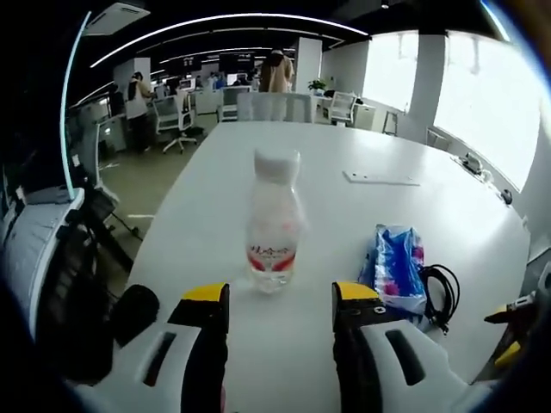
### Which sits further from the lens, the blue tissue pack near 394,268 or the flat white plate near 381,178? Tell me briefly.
The flat white plate is further away.

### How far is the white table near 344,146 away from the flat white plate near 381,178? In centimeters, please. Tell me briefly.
Roughly 23.9 centimetres.

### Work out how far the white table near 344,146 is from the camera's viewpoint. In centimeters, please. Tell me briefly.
Roughly 65.3 centimetres from the viewpoint.

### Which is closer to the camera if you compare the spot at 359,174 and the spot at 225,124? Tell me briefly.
The spot at 359,174, it seems.

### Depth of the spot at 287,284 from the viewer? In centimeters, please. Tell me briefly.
About 21.8 centimetres from the camera.

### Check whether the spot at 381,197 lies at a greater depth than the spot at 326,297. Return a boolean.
True

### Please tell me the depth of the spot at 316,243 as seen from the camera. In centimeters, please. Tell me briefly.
28.2 centimetres, roughly.

